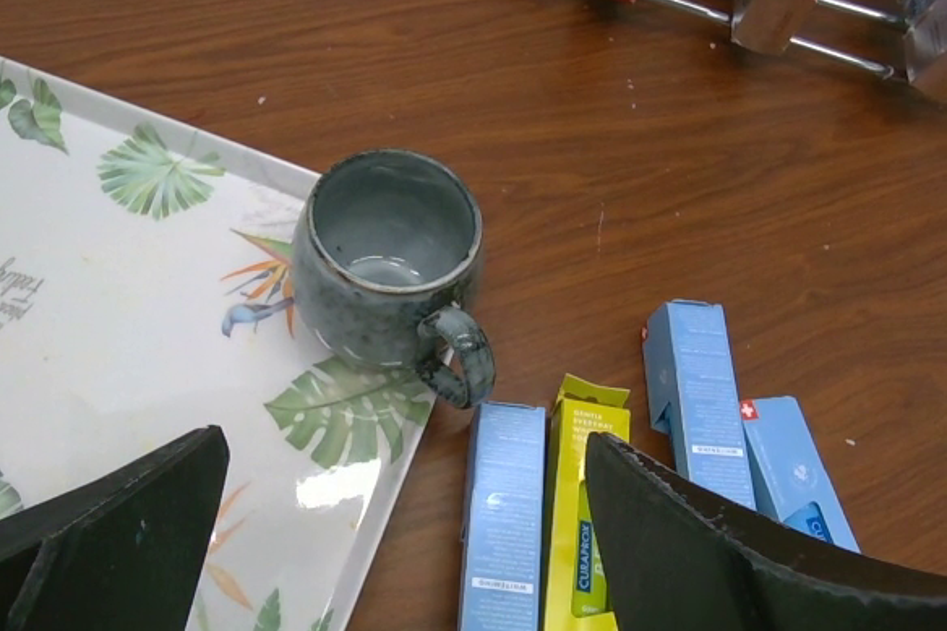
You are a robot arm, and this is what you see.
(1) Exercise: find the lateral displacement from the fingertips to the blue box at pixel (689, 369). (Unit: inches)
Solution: right: 5.6
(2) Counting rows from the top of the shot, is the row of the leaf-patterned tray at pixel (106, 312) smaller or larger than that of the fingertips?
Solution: smaller
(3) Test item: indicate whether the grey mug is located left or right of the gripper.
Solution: left
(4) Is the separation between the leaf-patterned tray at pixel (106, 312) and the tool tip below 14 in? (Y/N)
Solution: Y
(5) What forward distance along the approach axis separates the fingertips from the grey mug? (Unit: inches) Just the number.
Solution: 7.7
